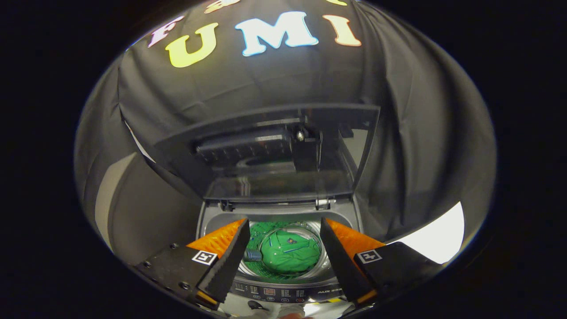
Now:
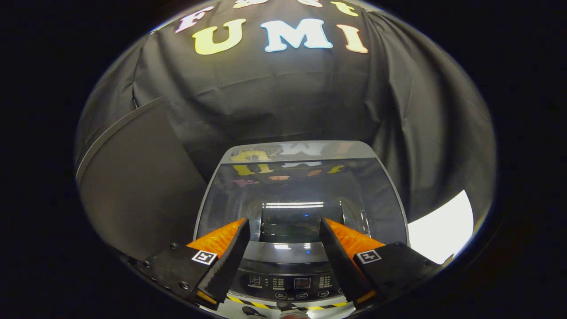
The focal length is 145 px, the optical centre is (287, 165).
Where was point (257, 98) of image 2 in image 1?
[242, 109]
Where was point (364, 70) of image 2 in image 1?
[357, 66]
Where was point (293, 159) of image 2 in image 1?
moved
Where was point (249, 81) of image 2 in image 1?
[231, 91]
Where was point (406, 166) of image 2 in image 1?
[402, 172]
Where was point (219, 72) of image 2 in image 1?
[200, 85]
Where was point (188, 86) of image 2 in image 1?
[173, 102]
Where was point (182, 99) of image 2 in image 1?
[170, 116]
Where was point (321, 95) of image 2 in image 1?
[310, 98]
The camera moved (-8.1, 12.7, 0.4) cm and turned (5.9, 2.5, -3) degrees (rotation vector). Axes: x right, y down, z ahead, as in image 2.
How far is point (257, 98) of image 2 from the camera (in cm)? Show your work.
Same point in image 1: (242, 109)
Lens distortion: too large to triangulate
Depth by eye ≈ 64.9 cm
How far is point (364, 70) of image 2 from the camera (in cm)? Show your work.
Same point in image 1: (357, 66)
Lens distortion: too large to triangulate
Depth by eye ≈ 58.1 cm
